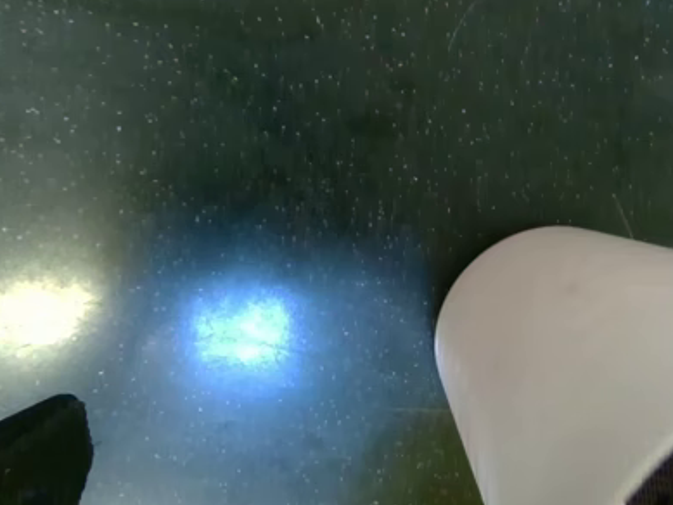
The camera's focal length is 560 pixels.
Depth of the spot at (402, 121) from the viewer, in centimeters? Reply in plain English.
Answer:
The distance from the camera to the spot at (402, 121) is 13 centimeters.
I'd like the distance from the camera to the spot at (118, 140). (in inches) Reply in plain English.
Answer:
The camera sees the spot at (118, 140) at a depth of 5 inches.
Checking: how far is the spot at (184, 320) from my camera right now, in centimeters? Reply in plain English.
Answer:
Along the camera's viewing axis, the spot at (184, 320) is 13 centimeters out.
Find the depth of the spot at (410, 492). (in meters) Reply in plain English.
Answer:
Relative to the camera, the spot at (410, 492) sits at a depth of 0.16 meters.
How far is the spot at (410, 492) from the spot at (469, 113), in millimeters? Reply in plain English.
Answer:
Measured in 3D, the distance from the spot at (410, 492) to the spot at (469, 113) is 108 millimeters.
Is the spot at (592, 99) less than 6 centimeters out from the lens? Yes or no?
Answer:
no
